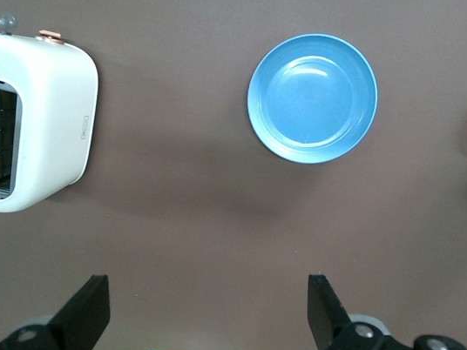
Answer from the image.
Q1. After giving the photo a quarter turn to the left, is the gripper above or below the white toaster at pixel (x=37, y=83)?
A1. above

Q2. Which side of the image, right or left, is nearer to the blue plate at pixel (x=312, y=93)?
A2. right

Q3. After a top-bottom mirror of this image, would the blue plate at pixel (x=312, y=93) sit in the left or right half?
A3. right

